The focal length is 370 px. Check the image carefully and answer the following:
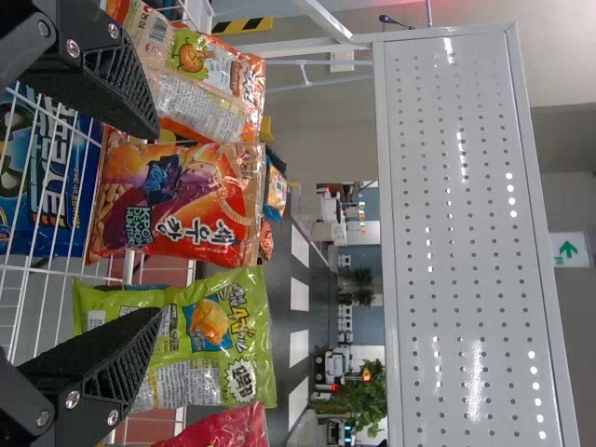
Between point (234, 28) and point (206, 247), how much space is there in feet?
6.533

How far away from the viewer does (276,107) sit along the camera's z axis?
185.8cm

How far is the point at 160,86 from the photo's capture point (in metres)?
0.437

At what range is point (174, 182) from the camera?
42.6 centimetres

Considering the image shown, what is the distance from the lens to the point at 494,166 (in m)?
0.437

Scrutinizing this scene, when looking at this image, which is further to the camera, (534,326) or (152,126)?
(534,326)

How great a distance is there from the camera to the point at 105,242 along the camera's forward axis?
1.377 feet

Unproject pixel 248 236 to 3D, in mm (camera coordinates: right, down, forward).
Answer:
(-65, 18, 442)

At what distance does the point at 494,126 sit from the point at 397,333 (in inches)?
11.04

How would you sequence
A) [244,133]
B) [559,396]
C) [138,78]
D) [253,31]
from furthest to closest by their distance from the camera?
[253,31]
[244,133]
[559,396]
[138,78]

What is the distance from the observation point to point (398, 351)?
39.6cm

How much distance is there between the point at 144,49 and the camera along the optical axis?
0.429m

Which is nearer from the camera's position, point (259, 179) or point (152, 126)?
point (152, 126)

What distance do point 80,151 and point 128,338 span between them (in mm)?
417

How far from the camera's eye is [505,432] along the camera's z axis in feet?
1.188

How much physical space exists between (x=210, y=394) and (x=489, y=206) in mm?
380

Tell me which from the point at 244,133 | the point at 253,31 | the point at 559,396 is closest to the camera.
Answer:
the point at 559,396

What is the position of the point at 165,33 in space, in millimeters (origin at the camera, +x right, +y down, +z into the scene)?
(-165, -227, 440)

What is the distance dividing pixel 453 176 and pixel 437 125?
7.2 cm

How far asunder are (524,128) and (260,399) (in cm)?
44.8

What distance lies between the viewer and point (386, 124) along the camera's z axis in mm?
477

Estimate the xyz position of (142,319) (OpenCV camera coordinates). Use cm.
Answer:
(-6.4, 4.0, 14.7)

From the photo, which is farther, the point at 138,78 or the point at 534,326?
the point at 534,326
